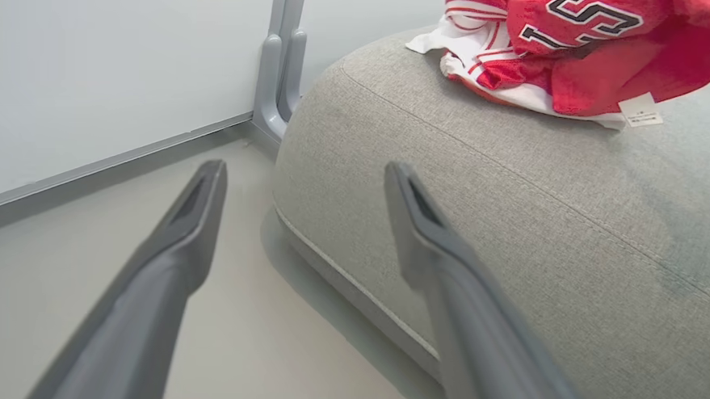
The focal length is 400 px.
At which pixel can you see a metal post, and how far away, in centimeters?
(287,35), 69.6 centimeters

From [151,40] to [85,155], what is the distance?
197mm

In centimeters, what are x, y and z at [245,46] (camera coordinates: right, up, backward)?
(-18.6, 26.4, -63.2)

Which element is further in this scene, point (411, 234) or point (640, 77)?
point (640, 77)

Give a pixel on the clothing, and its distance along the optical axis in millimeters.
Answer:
[609, 35], 337 millimeters

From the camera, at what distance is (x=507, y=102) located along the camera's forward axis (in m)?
0.399

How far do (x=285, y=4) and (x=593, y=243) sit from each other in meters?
0.578

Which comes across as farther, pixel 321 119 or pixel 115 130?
pixel 115 130

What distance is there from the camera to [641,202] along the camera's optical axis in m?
0.360

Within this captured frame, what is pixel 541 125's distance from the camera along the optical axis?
1.306ft

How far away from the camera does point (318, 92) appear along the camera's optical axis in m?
0.447

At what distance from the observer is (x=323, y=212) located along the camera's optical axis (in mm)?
472

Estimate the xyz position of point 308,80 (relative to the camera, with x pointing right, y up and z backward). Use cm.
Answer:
(-9.9, 26.4, -84.0)

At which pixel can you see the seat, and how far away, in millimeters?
(544,212), 359 millimeters

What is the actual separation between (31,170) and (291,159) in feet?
1.170

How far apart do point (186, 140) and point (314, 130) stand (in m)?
0.331

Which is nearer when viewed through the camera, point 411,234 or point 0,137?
point 411,234

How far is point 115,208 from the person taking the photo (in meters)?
0.582

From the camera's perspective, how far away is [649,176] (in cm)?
37.8

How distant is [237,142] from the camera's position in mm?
789
